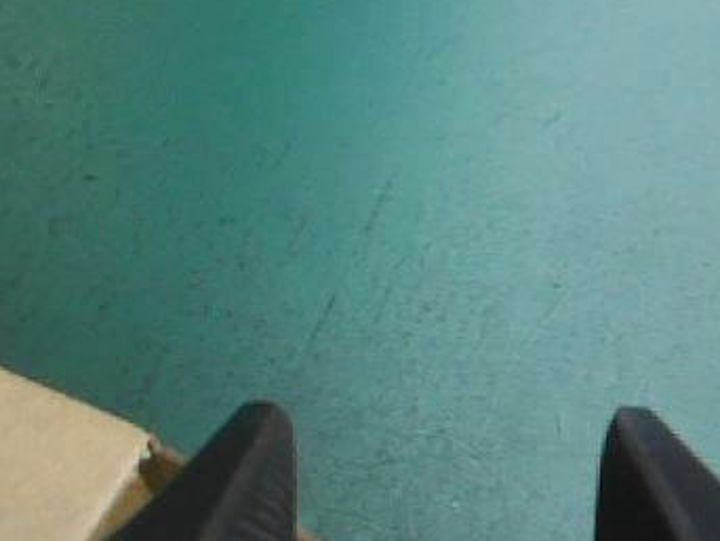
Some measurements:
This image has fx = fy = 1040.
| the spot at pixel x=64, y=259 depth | 16.9 in. |
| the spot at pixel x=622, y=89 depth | 17.2 in. |
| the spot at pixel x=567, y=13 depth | 17.9 in. |
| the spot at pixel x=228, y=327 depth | 16.3 in. |
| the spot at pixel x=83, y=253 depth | 16.9 in. |
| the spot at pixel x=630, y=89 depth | 17.2 in. |
